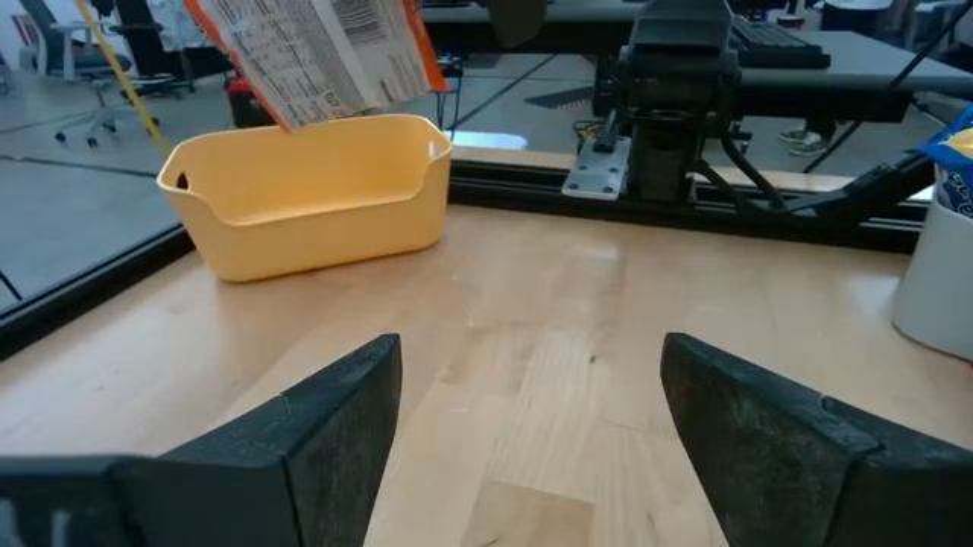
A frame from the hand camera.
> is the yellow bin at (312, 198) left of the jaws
yes
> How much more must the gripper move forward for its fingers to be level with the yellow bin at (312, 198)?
~34.6 cm
